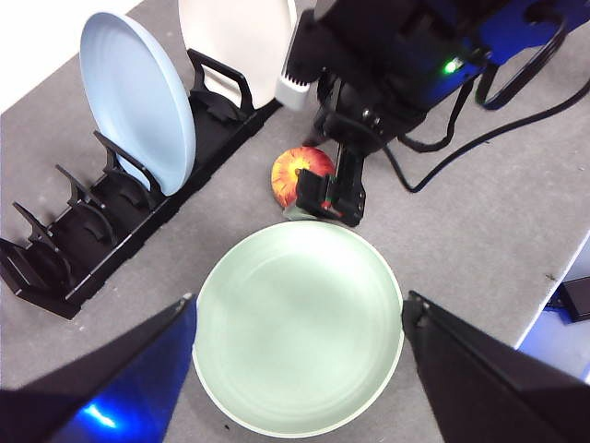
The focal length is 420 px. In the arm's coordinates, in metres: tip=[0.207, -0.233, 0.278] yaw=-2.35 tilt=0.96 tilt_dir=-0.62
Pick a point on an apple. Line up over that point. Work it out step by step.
Apple: pixel (304, 157)
Going straight down, the gripper lands at: (372, 427)
Offset right in the picture ≈ -0.040 m
Offset up in the picture ≈ 0.243 m
Picture right, in the arm's axes = (cos(yaw), sin(yaw)) = (cos(-2.35), sin(-2.35)) = (-0.703, -0.711)
Picture up, in the arm's axes = (-sin(yaw), cos(yaw)) = (0.711, -0.703)
Move = offset right · picture right + offset up · picture up = -0.040 · (-0.703, -0.711) + 0.243 · (0.711, -0.703) = (0.201, -0.142) m
Target = tip + move = (0.207, -0.233) + (0.201, -0.142) = (0.408, -0.375) m
Length of the move = √(0.201² + (-0.142)²) = 0.246 m
Lined up to begin with (within 0.02 m)? 0.246 ≥ 0.02, so no
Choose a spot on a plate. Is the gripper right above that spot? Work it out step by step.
Plate: pixel (298, 348)
Going straight down, the gripper lands at: (372, 427)
Offset right in the picture ≈ -0.063 m
Offset up in the picture ≈ 0.068 m
Picture right, in the arm's axes = (cos(yaw), sin(yaw)) = (cos(-2.35), sin(-2.35)) = (-0.703, -0.711)
Picture up, in the arm's axes = (-sin(yaw), cos(yaw)) = (0.711, -0.703)
Move = offset right · picture right + offset up · picture up = -0.063 · (-0.703, -0.711) + 0.068 · (0.711, -0.703) = (0.093, -0.003) m
Target = tip + move = (0.207, -0.233) + (0.093, -0.003) = (0.300, -0.236) m
Length of the move = √(0.093² + (-0.003)²) = 0.093 m
Lined up (within 0.02 m)? 0.093 ≥ 0.02, so no
